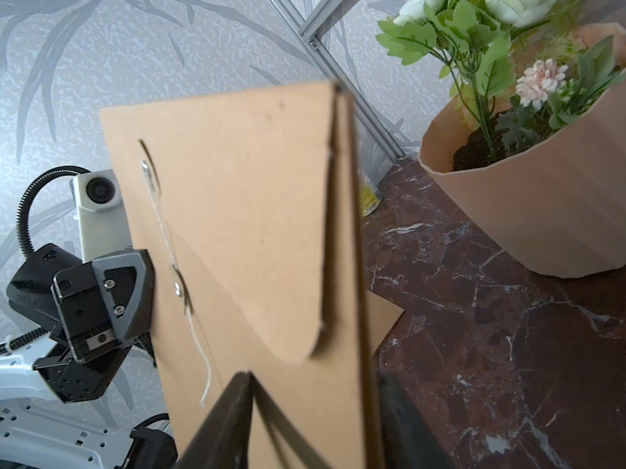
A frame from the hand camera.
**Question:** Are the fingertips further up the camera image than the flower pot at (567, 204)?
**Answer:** No.

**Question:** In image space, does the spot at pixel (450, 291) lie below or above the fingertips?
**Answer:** In the photo, the spot at pixel (450, 291) is above the fingertips.

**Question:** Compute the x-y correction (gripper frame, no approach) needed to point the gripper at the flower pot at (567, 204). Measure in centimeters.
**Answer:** The gripper should go 22.4 centimeters right and 3.8 centimeters down.

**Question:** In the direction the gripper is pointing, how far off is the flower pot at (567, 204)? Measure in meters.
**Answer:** Looks like 0.189 meters.

